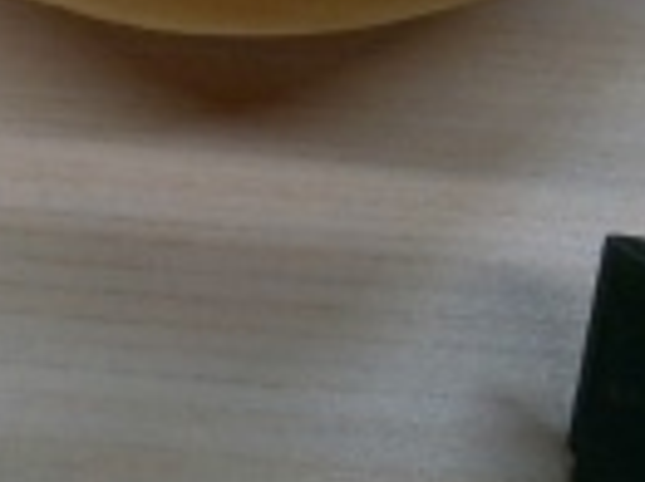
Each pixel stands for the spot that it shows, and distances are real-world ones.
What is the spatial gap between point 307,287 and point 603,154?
39 mm

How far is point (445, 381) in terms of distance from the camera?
0.379 feet

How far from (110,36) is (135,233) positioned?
0.087ft

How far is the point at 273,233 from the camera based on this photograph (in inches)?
4.68

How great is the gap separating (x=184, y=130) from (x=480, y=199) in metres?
0.033

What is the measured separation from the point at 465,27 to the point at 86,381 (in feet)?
0.213

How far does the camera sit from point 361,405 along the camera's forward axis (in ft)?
0.368

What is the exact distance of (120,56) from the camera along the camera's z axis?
12.5cm

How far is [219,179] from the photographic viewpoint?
12.0 cm

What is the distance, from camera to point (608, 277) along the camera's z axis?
0.095 m

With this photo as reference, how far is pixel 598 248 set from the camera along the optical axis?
0.127m

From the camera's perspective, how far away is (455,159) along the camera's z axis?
12.8 cm

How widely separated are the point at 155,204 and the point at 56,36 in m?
0.025

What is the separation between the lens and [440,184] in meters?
0.127

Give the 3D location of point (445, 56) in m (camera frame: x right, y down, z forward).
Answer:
(0.014, -0.022, 0.135)

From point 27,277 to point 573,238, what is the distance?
0.060 meters

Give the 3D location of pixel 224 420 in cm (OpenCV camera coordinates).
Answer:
(-1.0, 1.8, 10.8)

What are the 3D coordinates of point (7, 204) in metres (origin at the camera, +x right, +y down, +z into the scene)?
(-0.034, -0.004, 0.113)
